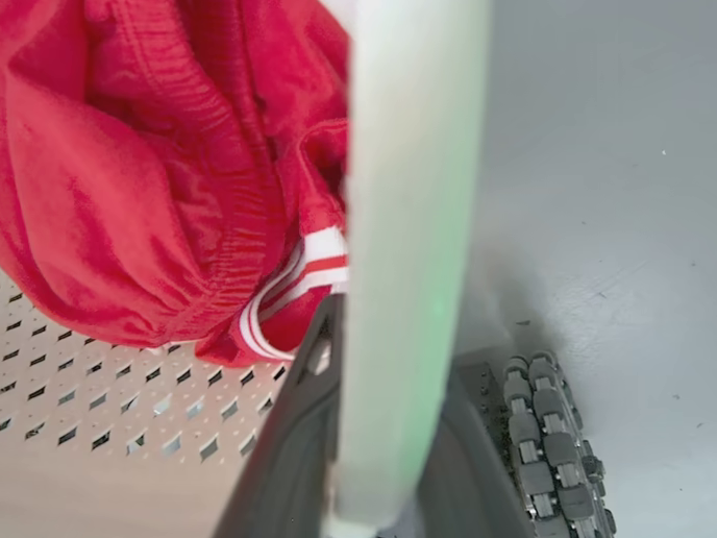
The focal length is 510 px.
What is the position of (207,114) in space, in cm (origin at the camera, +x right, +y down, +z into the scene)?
(-5.0, -5.2, 17.3)

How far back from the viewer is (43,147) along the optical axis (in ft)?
0.532

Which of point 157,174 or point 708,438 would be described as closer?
point 157,174

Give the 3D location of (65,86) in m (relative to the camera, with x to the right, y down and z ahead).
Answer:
(-0.095, -0.059, 0.167)

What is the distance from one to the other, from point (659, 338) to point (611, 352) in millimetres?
42

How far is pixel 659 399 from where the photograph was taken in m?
0.481

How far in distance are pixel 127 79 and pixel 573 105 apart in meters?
0.344

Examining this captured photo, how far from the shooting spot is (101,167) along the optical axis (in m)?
0.157

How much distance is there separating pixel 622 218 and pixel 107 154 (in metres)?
0.399

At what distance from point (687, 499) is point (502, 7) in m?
0.508

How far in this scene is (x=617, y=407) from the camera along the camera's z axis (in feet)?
1.622

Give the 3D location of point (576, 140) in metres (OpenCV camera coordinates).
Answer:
(0.174, -0.103, 0.412)

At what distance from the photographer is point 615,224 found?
42.9cm

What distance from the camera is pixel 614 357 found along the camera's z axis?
47.6 centimetres

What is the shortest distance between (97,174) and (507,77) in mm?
339

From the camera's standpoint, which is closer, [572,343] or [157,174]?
[157,174]

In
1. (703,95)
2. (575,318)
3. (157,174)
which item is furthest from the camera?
(575,318)

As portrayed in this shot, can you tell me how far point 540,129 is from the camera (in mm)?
415

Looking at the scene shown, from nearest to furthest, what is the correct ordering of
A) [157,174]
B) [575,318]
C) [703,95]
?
[157,174]
[703,95]
[575,318]

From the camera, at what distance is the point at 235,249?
0.171 m

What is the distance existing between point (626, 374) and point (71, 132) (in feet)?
1.605

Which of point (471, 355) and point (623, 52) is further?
point (471, 355)

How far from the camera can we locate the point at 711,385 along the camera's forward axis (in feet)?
1.518
